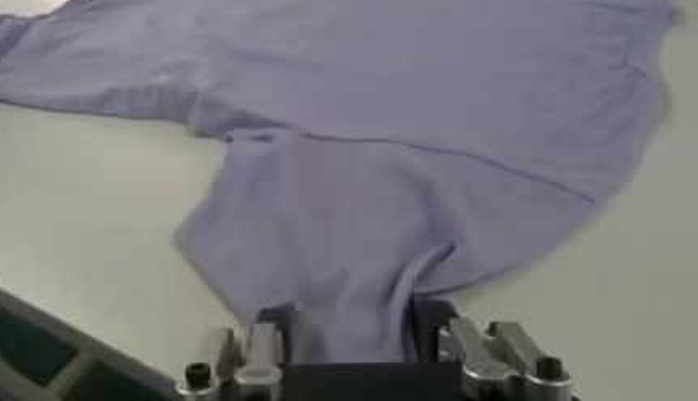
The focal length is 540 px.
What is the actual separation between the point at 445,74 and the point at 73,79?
0.29 metres

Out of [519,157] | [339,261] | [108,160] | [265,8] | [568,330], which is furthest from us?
[265,8]

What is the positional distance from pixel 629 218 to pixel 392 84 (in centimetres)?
17.2

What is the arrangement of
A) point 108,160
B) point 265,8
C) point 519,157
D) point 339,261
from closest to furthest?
point 339,261
point 519,157
point 108,160
point 265,8

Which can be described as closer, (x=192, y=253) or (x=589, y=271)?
(x=589, y=271)

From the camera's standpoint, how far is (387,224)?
268 millimetres

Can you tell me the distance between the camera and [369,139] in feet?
1.05

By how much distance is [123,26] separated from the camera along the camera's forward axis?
47.7 cm

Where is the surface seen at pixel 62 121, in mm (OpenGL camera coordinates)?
(-205, 56, -377)

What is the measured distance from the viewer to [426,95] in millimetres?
349

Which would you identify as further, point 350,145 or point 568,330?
point 350,145

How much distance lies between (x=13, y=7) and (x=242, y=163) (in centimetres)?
40.2

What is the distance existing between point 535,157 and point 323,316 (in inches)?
5.81

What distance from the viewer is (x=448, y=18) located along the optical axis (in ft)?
1.38

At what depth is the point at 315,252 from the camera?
0.851 ft

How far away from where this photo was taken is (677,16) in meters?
0.39

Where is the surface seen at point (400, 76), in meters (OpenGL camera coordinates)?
(0.035, 0.085, -0.369)

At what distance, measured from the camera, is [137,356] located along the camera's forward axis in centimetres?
23.4

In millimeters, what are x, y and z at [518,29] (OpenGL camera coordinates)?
(125, 126, -396)

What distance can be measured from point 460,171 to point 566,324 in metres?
0.10

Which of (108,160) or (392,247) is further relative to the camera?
(108,160)

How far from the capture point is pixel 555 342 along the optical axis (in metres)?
0.22

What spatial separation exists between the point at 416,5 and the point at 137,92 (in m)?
0.23
